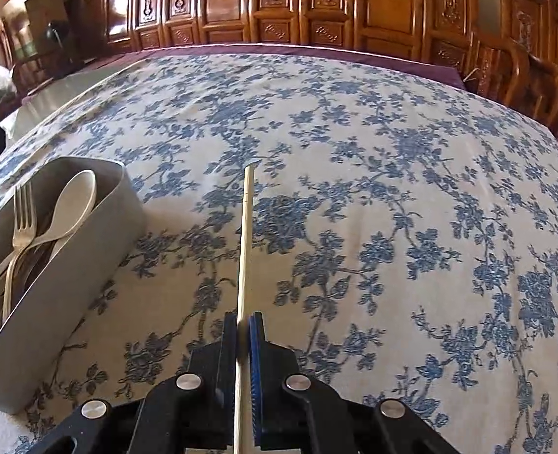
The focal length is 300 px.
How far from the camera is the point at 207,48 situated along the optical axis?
43.80 inches

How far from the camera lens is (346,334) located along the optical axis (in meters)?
0.170

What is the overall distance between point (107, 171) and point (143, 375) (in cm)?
16.6

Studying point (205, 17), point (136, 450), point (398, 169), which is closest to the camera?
point (136, 450)

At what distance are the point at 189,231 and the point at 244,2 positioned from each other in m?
1.291

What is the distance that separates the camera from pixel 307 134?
1.068 ft

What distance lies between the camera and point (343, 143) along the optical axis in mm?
307

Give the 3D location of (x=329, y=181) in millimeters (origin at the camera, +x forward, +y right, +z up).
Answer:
(268, 45, 41)

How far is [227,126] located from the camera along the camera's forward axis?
1.126ft

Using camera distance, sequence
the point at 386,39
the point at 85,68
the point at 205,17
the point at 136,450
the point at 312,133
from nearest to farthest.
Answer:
the point at 136,450
the point at 312,133
the point at 386,39
the point at 205,17
the point at 85,68

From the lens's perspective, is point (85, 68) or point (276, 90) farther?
point (85, 68)

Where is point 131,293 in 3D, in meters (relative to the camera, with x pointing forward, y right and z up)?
(0.190, -0.103, -0.046)

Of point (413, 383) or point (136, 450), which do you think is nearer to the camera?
point (136, 450)

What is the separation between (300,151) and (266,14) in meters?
1.128

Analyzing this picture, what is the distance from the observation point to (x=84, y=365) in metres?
0.151

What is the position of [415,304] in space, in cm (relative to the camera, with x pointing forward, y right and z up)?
(18.2, 9.2, -4.9)

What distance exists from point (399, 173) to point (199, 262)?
202 mm

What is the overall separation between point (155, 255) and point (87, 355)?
9.1 cm

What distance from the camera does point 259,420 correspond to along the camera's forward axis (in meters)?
0.066

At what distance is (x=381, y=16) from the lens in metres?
0.911

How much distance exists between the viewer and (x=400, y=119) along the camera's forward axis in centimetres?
35.8

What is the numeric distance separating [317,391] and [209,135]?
0.309 meters

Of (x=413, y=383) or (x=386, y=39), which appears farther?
(x=386, y=39)
